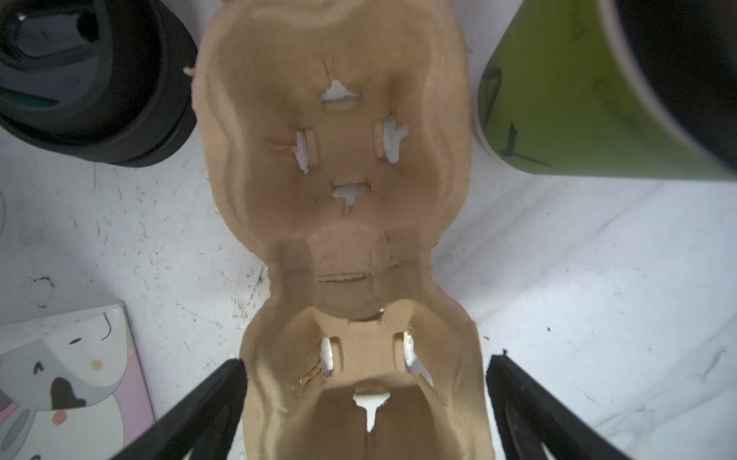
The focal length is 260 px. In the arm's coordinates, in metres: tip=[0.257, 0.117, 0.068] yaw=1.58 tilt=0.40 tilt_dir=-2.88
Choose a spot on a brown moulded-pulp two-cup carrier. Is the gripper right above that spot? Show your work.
Brown moulded-pulp two-cup carrier: pixel (328, 87)
Where the gripper would land: (375, 310)
Gap right in the picture ≈ -0.022 m
Gap up in the picture ≈ 0.109 m
Picture right, in the arm's axes = (cos(yaw), sin(yaw)) = (cos(1.58), sin(1.58)) = (-0.009, 1.000)
Picture up, in the arm's axes = (-sin(yaw), cos(yaw)) = (-1.000, -0.009)
Move = gap right · picture right + gap up · picture up = -0.022 · (-0.009, 1.000) + 0.109 · (-1.000, -0.009) = (-0.109, -0.023) m
New position = tip + move = (0.257, 0.117) + (-0.109, -0.023) = (0.148, 0.094) m
Distance to move = √((-0.109)² + (-0.023)²) = 0.111 m
Lined up (within 0.02 m)? 0.111 ≥ 0.02, so no
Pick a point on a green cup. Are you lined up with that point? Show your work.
Green cup: pixel (587, 106)
Where the gripper would land: (375, 310)
Gap right in the picture ≈ 0.052 m
Gap up in the picture ≈ 0.079 m
Picture right, in the arm's axes = (cos(yaw), sin(yaw)) = (cos(1.58), sin(1.58)) = (-0.009, 1.000)
Picture up, in the arm's axes = (-sin(yaw), cos(yaw)) = (-1.000, -0.009)
Move = gap right · picture right + gap up · picture up = 0.052 · (-0.009, 1.000) + 0.079 · (-1.000, -0.009) = (-0.079, 0.051) m
New position = tip + move = (0.257, 0.117) + (-0.079, 0.051) = (0.178, 0.168) m
Distance to move = √((-0.079)² + 0.051²) = 0.094 m
Lined up (within 0.02 m)? 0.094 ≥ 0.02, so no
